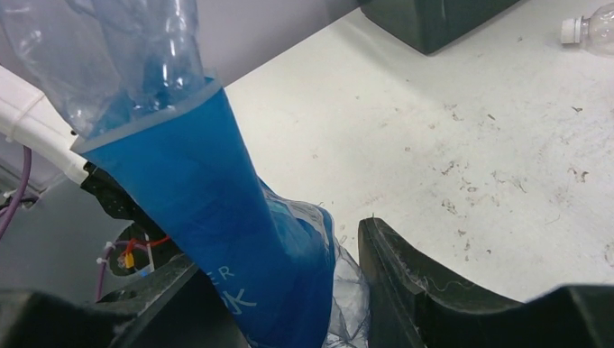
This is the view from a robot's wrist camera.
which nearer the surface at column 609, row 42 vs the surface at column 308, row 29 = surface at column 609, row 42
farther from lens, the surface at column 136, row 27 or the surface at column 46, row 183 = surface at column 46, row 183
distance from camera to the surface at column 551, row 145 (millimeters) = 425
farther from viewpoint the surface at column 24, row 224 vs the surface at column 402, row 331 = surface at column 24, row 224
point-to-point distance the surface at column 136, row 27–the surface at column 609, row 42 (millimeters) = 581
